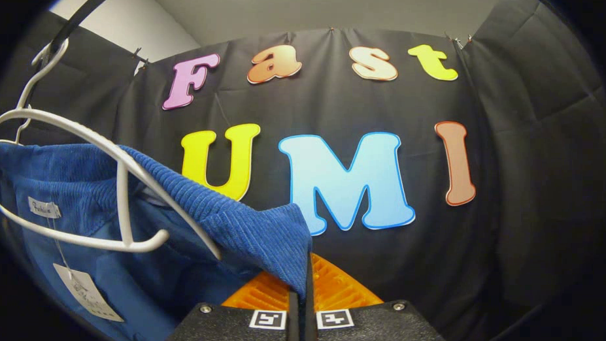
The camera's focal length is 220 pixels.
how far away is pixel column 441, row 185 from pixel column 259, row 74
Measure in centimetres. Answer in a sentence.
As the crow flies, pixel column 259, row 74 to pixel column 441, row 185 is 77.6 cm.
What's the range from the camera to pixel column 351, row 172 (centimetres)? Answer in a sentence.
The depth of pixel column 351, row 172 is 54.2 cm.
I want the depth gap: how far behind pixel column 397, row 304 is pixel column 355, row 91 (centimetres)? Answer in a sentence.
Pixel column 355, row 91 sits deeper in the scene than pixel column 397, row 304, by 56.6 cm.
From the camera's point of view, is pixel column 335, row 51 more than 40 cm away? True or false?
True.
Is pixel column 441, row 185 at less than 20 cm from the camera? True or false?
False.
